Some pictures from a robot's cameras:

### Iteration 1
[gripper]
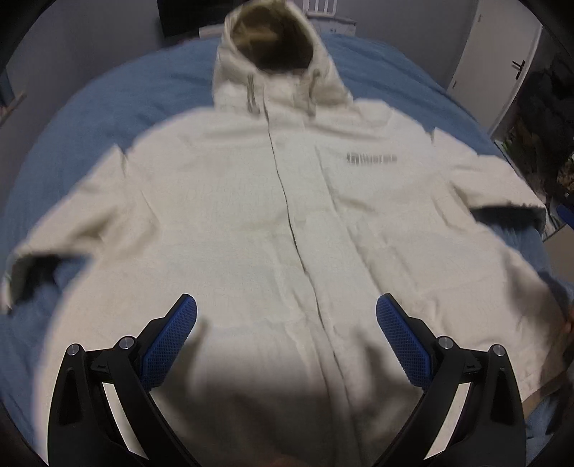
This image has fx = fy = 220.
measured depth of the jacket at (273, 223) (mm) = 247
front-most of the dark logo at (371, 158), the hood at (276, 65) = dark logo

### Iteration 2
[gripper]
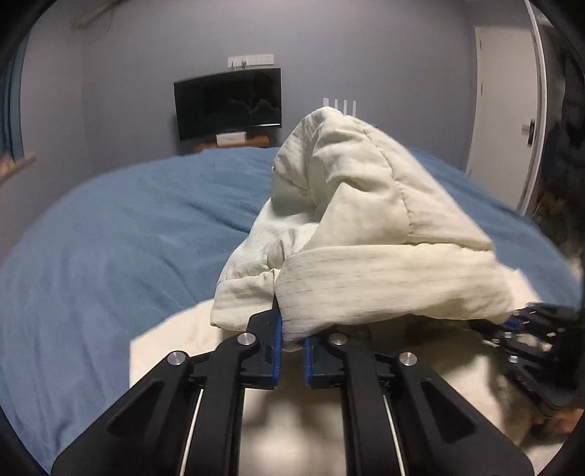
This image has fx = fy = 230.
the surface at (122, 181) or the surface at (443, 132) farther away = surface at (443, 132)
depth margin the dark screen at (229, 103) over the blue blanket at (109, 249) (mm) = 885

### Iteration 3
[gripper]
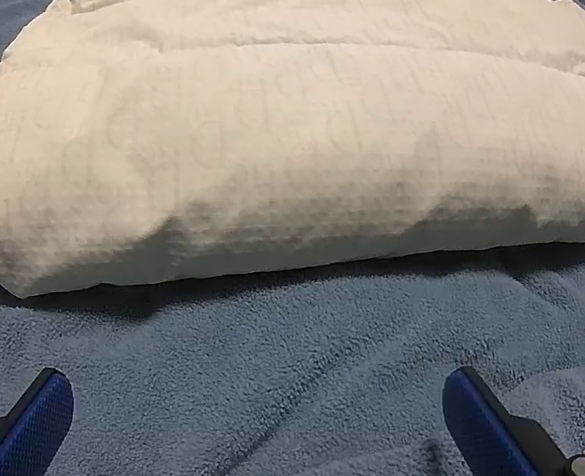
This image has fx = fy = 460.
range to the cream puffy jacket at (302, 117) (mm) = 197
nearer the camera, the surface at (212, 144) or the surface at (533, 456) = surface at (533, 456)
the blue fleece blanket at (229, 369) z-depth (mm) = 179
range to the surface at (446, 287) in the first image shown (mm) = 165
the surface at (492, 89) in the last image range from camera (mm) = 221
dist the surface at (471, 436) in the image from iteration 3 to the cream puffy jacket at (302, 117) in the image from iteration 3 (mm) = 147
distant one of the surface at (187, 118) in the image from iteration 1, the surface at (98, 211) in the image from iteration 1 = surface at (187, 118) in the image from iteration 1
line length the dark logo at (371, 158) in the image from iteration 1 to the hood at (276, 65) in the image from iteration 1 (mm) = 322
